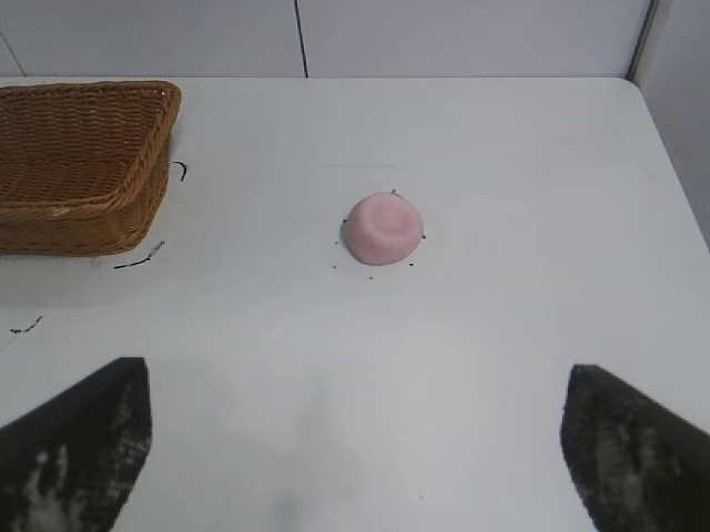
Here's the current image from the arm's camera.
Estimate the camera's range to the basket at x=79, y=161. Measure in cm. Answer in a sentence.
From the viewpoint of this photo, the basket at x=79, y=161 is 59 cm away.
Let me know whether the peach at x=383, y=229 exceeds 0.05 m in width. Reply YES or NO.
YES
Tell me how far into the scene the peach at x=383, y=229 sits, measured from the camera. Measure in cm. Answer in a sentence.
The depth of the peach at x=383, y=229 is 47 cm.
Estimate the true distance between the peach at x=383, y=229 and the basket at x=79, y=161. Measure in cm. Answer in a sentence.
The direct distance between the peach at x=383, y=229 and the basket at x=79, y=161 works out to 34 cm.
